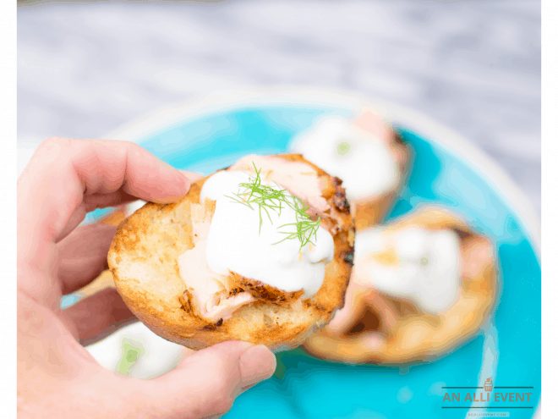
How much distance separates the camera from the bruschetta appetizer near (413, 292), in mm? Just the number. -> 328
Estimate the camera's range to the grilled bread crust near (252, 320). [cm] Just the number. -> 26.1
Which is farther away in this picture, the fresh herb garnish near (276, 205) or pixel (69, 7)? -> pixel (69, 7)
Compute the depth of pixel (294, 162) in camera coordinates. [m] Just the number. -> 0.283
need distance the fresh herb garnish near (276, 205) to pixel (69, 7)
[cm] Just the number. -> 18.8
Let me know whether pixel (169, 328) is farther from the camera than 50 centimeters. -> No
